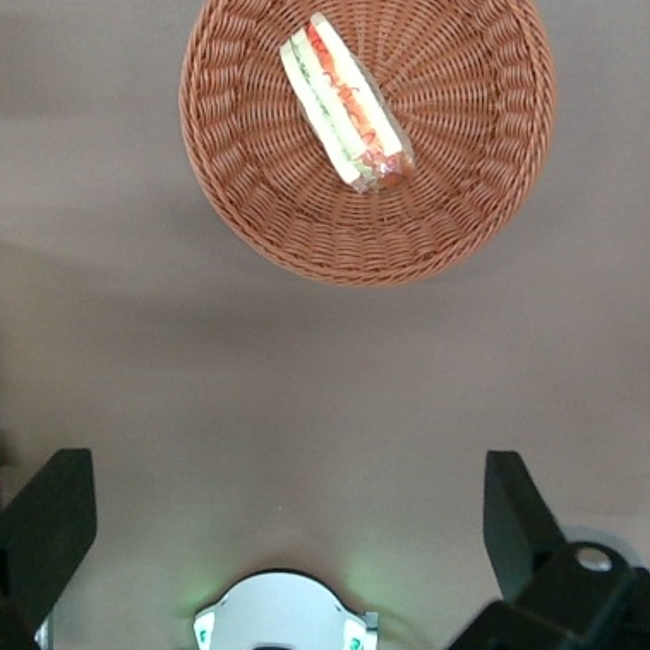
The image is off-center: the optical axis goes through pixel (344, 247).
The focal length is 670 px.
### With axes x right, y down, z forward, give the vector in inches that goes from the camera to the sandwich.
(0.0, -4.2, 18.8)

